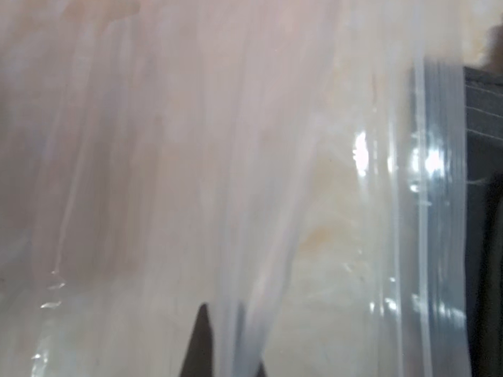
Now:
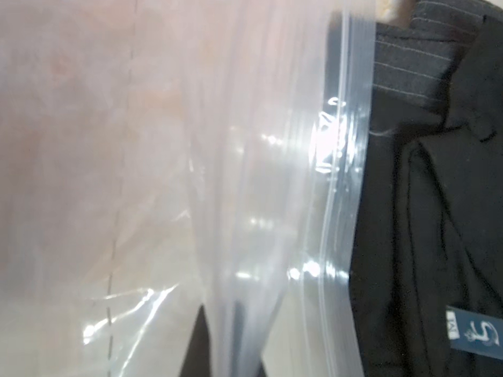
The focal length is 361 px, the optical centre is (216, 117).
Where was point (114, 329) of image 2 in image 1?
hidden
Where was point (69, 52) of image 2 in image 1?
[177, 93]
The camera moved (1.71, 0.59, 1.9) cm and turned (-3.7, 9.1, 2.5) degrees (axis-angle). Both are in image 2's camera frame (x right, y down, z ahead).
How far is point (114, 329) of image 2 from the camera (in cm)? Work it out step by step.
Match in image 1: hidden, so can't triangulate
Depth by eye ≈ 15.3 cm
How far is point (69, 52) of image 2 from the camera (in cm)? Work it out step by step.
Match in image 1: (177, 93)
Lens distortion: small
Corrected for the turn = (177, 93) rotated by (3.7, -9.1, -2.5) degrees = (115, 71)
Disparity in x = 115 - 69 = 46 px
Pixels from centre = 115 - 216 = -101 px
Depth = (focal length · move right - pixels from centre · move ahead) / disparity = (361 · 1.71 - (-101) · 1.9) / 46 = (617.31 - (-191.9)) / 46 = 809.21 / 46 = 17.6 cm
